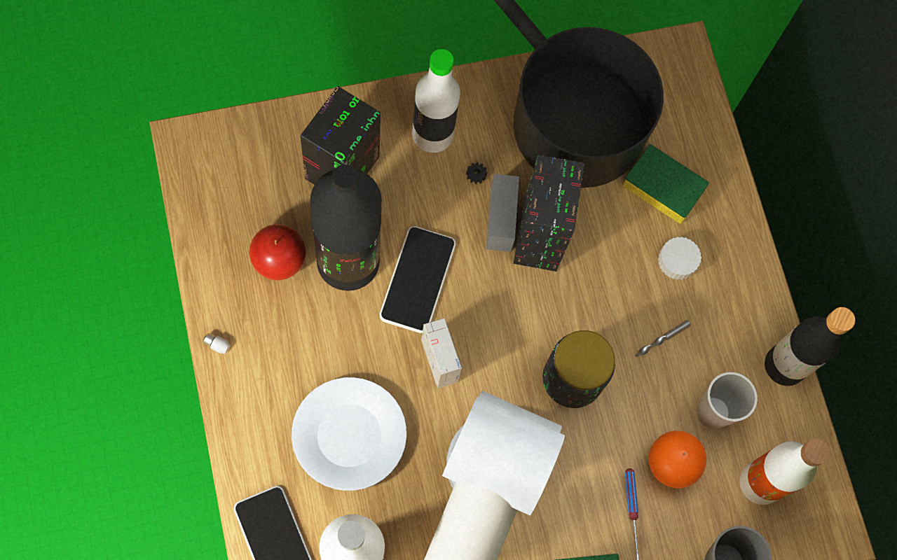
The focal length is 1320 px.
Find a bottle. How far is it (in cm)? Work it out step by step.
Pixel: (347, 227)
Opposite edges: (313, 231), (380, 224)
Apparent size = √((380 - 313)² + (231 - 224)²) = 67 px
Real size ≈ 8.4 cm
Distance from the camera = focal length · real size / apparent size = 1320 · 8.4 / 67 = 165.5 cm
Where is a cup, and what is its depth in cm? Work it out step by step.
Pixel: (727, 401)
Opposite edges: (696, 409), (755, 388)
Apparent size = √((755 - 696)² + (409 - 388)²) = 63 px
Real size ≈ 8.5 cm
Distance from the camera = focal length · real size / apparent size = 1320 · 8.5 / 63 = 178.1 cm
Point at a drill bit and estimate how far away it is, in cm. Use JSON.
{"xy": [664, 337], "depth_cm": 182.6}
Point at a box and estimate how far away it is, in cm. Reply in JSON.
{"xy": [340, 136], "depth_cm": 173.4}
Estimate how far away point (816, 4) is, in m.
1.988
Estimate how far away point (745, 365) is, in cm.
183.0
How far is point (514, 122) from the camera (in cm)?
190.0
